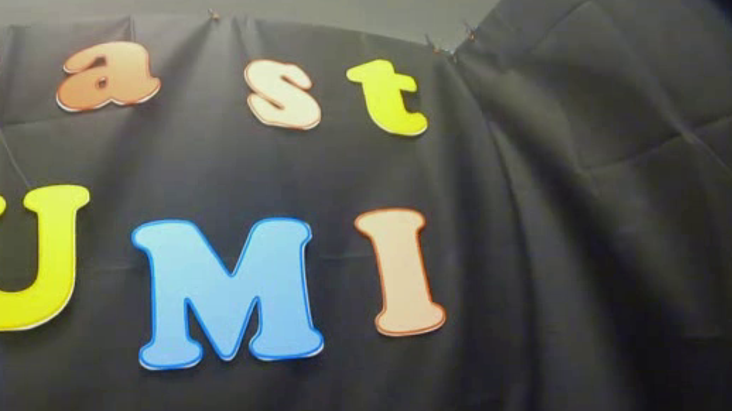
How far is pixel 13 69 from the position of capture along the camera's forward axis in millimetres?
831

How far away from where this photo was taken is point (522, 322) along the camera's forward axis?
1.052 m

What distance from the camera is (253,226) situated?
884 mm

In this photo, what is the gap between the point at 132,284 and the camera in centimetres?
73.1

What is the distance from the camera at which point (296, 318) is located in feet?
2.751

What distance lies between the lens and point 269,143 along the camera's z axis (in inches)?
38.95

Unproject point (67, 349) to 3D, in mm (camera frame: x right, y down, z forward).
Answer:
(-499, 268, 624)

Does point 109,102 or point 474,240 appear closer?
point 109,102

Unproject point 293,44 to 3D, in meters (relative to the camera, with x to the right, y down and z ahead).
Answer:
(-0.145, -0.499, 1.179)

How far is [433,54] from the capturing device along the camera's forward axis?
1.403 metres

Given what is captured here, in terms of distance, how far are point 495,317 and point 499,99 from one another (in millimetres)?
649

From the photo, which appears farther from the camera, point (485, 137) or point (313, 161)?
point (485, 137)

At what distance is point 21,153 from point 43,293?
1.165 feet

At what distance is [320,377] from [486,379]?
41.3cm

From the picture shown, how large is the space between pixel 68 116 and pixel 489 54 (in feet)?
3.643

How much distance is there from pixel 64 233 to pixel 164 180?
0.758ft

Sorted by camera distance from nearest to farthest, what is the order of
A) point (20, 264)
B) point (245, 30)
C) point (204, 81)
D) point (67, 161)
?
point (20, 264)
point (67, 161)
point (204, 81)
point (245, 30)

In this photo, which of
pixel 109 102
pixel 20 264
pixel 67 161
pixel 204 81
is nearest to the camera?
pixel 20 264

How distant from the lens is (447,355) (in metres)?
0.951

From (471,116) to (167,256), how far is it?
91.9 cm

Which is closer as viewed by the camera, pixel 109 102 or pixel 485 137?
pixel 109 102

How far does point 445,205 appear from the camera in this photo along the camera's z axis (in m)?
1.111

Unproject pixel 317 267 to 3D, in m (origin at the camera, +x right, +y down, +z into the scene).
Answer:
(-0.096, 0.140, 0.904)
